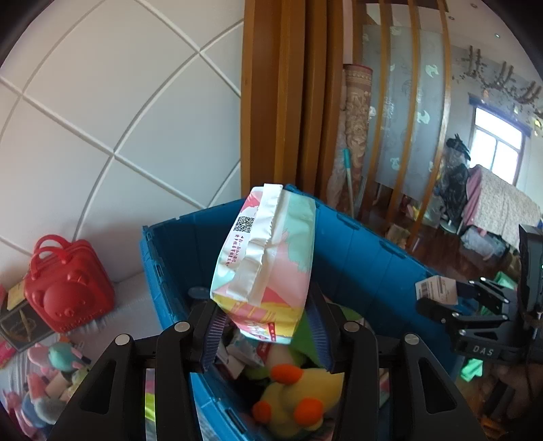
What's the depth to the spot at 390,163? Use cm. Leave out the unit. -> 118.2
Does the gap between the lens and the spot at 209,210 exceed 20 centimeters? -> Yes.
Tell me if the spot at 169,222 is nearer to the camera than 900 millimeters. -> Yes.
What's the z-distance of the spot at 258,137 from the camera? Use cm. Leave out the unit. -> 67.6
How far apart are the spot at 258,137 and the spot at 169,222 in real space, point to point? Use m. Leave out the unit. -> 0.436
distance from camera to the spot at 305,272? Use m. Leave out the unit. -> 0.096
